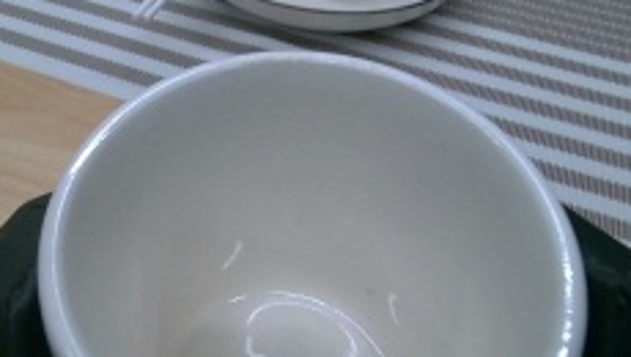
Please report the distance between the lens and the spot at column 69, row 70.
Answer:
About 31.3 centimetres.
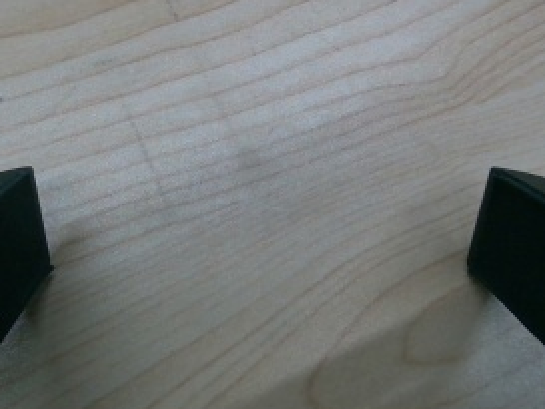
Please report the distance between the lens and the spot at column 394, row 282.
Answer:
About 10.2 centimetres.
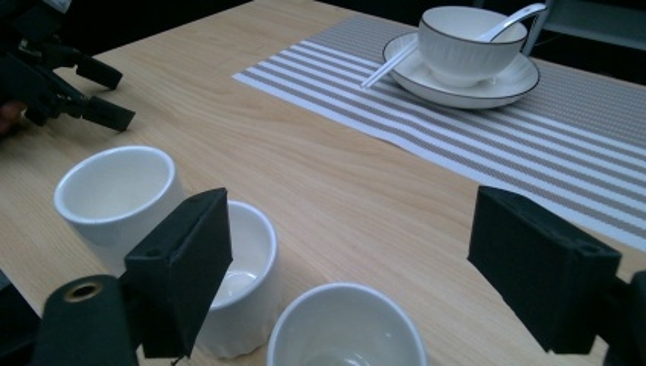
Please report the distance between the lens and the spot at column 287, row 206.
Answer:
About 27.1 centimetres.
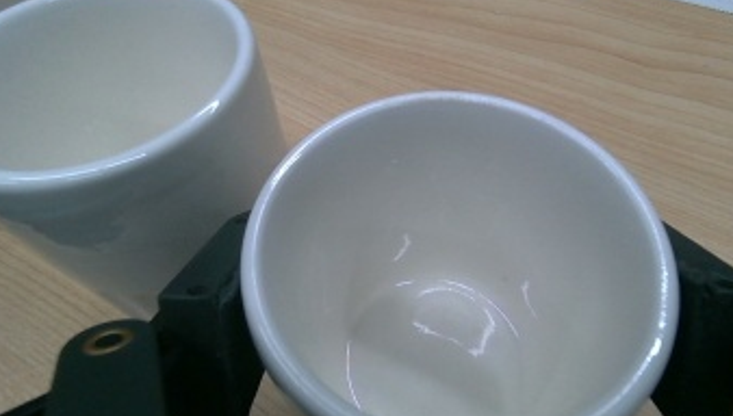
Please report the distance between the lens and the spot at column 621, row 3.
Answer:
About 21.4 centimetres.
